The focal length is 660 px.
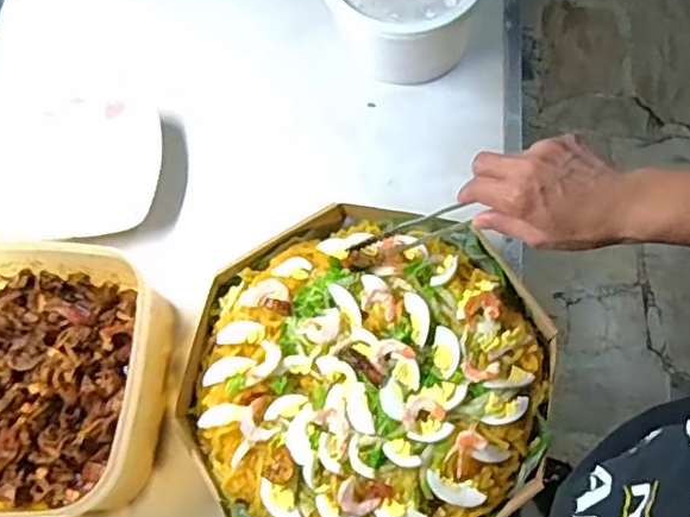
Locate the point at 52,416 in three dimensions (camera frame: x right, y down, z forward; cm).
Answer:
(-23.9, 13.3, 58.2)

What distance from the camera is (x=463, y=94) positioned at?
690 mm

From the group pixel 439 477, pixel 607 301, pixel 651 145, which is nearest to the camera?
pixel 439 477

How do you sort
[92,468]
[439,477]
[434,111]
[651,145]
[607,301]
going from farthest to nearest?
[651,145]
[607,301]
[434,111]
[92,468]
[439,477]

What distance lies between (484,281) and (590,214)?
0.150m

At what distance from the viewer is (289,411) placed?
0.544 metres

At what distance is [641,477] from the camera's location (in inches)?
11.30

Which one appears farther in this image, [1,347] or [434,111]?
[434,111]

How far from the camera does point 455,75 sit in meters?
0.698

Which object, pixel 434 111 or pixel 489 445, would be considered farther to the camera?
pixel 434 111

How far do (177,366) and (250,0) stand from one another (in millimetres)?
411

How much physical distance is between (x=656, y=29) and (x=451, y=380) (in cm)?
132.1

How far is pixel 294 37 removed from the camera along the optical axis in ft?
2.418

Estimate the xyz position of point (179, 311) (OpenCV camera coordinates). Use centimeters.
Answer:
(-14.9, 5.0, 63.4)

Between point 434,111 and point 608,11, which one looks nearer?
point 434,111

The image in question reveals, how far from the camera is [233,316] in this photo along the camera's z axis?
22.93 inches

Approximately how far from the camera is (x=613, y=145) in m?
1.437

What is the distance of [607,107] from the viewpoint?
1431 mm

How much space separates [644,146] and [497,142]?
0.933 metres

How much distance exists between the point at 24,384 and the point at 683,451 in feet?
1.722

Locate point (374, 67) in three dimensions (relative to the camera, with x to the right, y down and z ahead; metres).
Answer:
(0.034, -0.204, 0.714)

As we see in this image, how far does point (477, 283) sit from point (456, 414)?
4.67 inches

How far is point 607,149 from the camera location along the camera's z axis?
1445 millimetres
